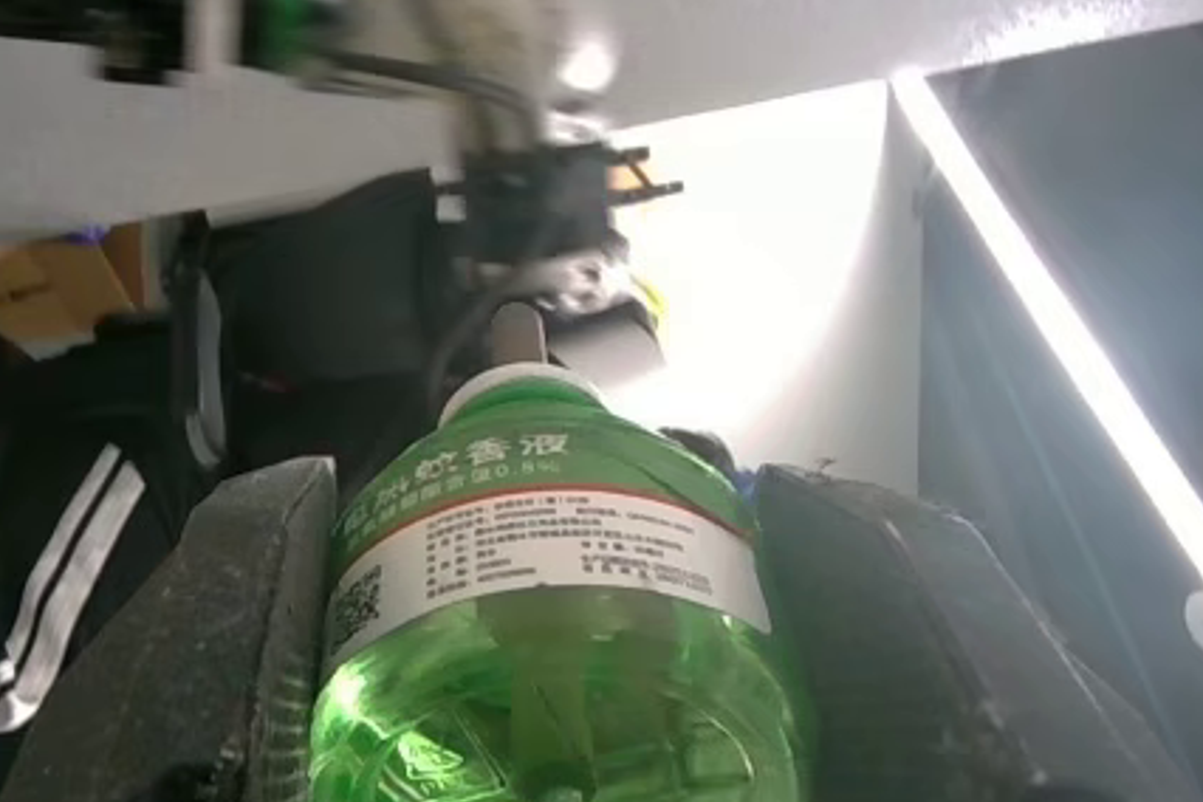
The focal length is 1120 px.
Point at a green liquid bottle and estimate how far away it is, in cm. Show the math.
Pixel: (563, 718)
Opposite edges: (328, 650), (783, 650)
Size in pixels = 783 − 328 = 455 px
True size ≈ 3.5 cm
Distance = focal length × true size / size in pixels = 1120 × 3.5 / 455 = 8.6 cm
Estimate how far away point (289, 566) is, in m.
0.085
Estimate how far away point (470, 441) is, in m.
0.095
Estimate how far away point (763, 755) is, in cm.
8.5
